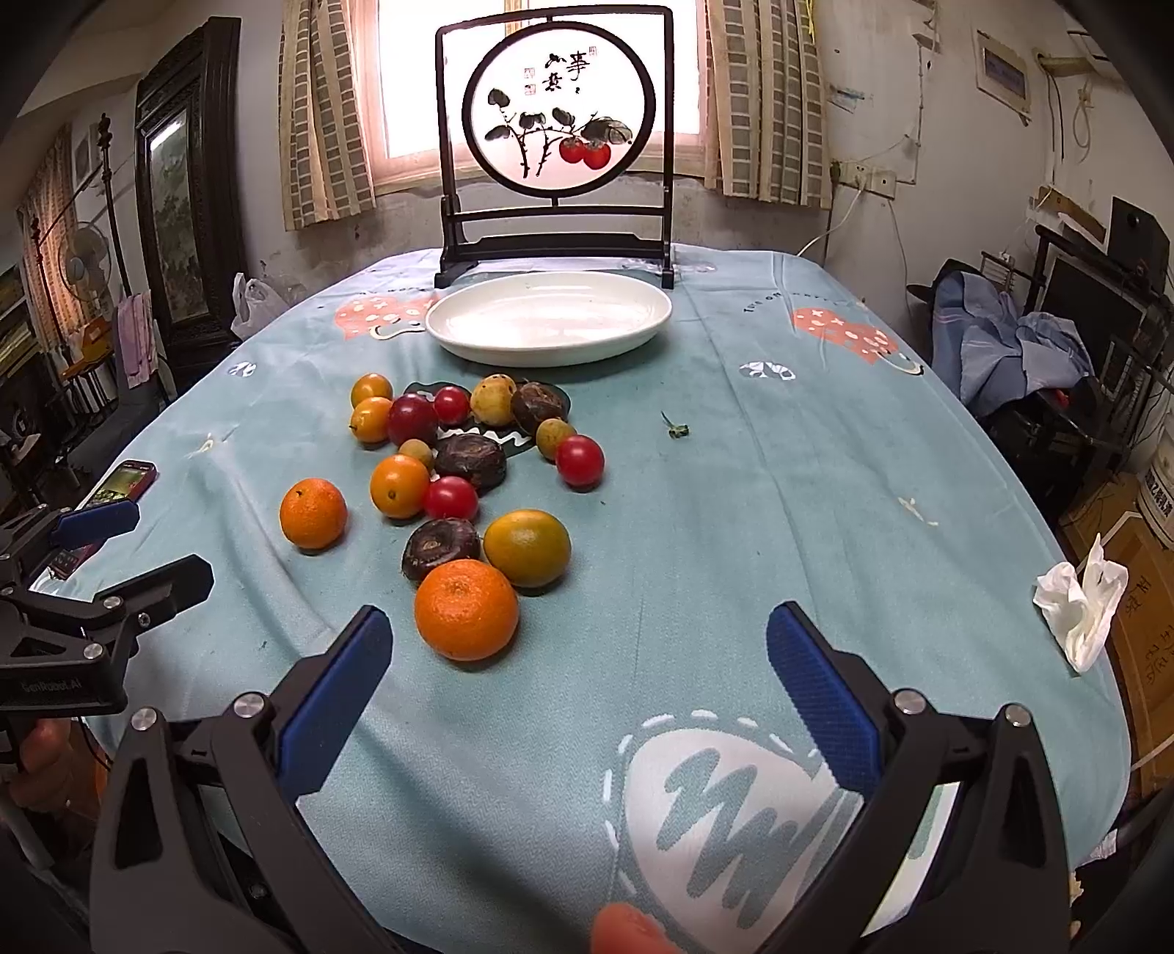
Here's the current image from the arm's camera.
Do you think the small red tomato at 577,459 is too wide for the gripper fingers if they open to 0.04 m?
Options: No | Yes
=> No
In camera depth, does carrying the dark red fruit at 596,157 to the small red tomato at 577,459 take it farther from the lens or closer to the lens?
Options: farther | closer
=> closer
To reach the small red tomato at 577,459 in this image, which way should the dark red fruit at 596,157 go vertically?
Options: down | up
=> down
Determine whether the white plate at 540,319 is down or up from the dark red fruit at 596,157 in the image.
Options: up | down
=> down
Toward the small red tomato at 577,459: does the white plate at 540,319 go closer to the camera or farther from the camera?
Options: closer | farther
=> closer
